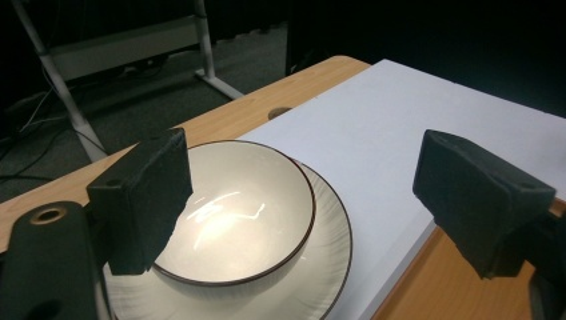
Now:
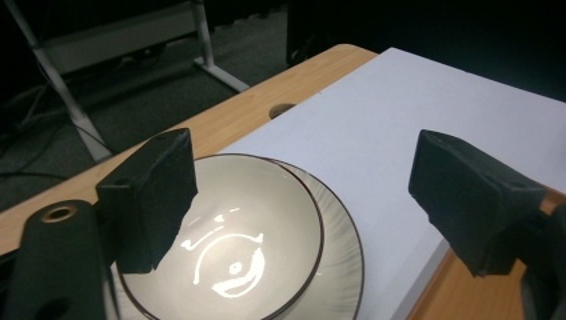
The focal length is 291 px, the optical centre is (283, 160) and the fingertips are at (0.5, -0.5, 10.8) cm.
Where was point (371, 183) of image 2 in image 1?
[363, 177]
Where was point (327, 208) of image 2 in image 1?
[321, 195]
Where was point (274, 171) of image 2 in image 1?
[271, 155]
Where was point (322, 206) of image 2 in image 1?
[316, 191]
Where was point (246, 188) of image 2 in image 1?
[245, 172]
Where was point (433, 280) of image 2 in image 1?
[416, 259]
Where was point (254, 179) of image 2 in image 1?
[252, 163]
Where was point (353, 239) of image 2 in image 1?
[343, 221]
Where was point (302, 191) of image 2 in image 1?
[297, 172]
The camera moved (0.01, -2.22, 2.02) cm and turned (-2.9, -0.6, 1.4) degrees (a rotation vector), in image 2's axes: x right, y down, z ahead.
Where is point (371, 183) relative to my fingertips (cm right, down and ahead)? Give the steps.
Match in image 1: (363, 177)
Lens distortion: small
With the camera's turn undone = (363, 177) rotated by (2.9, 0.6, -1.4) degrees = (366, 160)
Shift in y = 160 - 183 = -23 px
Pixels from centre = 160 - 160 = 0 px
Depth = (focal length * move down - pixels from centre * move ahead) / shift = (291 * (-2.22) - 0 * 2.02) / (-23) = (-646.02 - 0) / (-23) = -646.02 / (-23) = 28.1 cm
Right of the camera = (x - centre x) * depth / focal length = (371 - 283) * 28.1 / 291 = 8.5 cm
Down from the camera = (y - centre y) * depth / focal length = (183 - 160) * 28.1 / 291 = 2.2 cm
From the fingertips = (right, down, depth) - fingertips = (8.5, 2.2, 28.1) - (0.5, -0.5, 10.8) = (8.0, 2.7, 17.3) cm
Would the fingertips close on that exact spot? no
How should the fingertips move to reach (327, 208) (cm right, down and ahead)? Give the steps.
Match in image 1: (321, 195)
Lens distortion: small
With the camera's turn undone = (321, 195) rotated by (2.9, 0.6, -1.4) degrees = (325, 179)
Shift in y = 179 - 208 = -29 px
Pixels from centre = 179 - 160 = 19 px
Depth = (focal length * move down - pixels from centre * move ahead) / shift = (291 * (-2.22) - 19 * 2.02) / (-29) = (-646.02 - 38.38) / (-29) = -684.4 / (-29) = 23.6 cm
Right of the camera = (x - centre x) * depth / focal length = (327 - 283) * 23.6 / 291 = 3.6 cm
Down from the camera = (y - centre y) * depth / focal length = (208 - 160) * 23.6 / 291 = 3.9 cm
From the fingertips = (right, down, depth) - fingertips = (3.6, 3.9, 23.6) - (0.5, -0.5, 10.8) = (3.1, 4.4, 12.8) cm
Would the fingertips close on that exact spot? no
